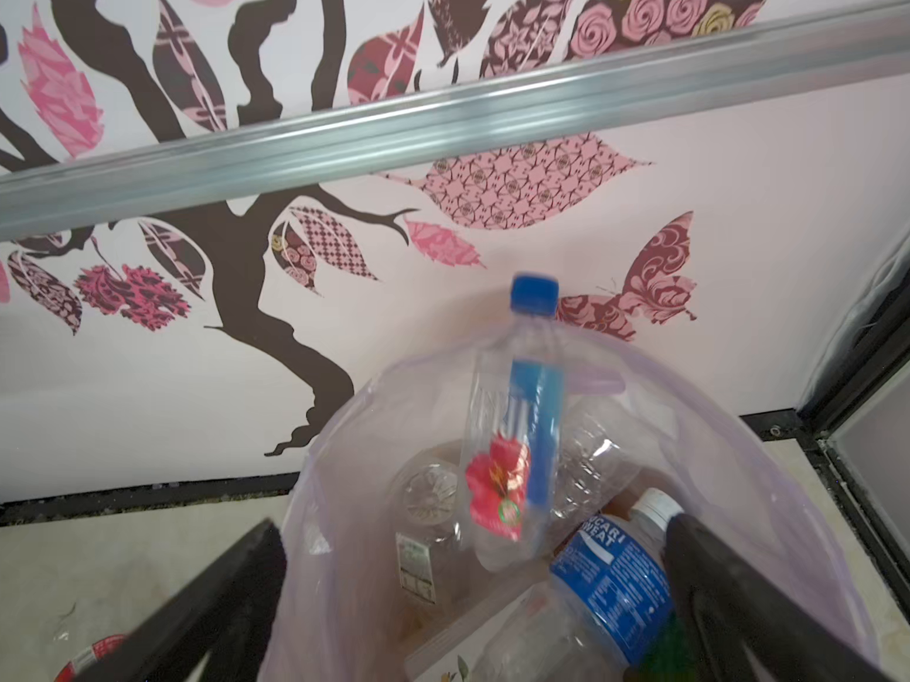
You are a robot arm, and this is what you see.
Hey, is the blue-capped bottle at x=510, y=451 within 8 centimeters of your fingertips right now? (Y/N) N
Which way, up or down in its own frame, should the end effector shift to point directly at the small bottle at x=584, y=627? Down
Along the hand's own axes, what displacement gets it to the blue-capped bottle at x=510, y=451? Right 1.9 centimeters, down 8.1 centimeters, forward 11.1 centimeters
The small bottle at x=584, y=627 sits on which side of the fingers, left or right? Right
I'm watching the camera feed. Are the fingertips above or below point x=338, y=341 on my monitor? Below
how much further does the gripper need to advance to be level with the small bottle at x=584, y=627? 6.8 centimeters
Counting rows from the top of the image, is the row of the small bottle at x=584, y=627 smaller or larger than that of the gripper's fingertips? Larger
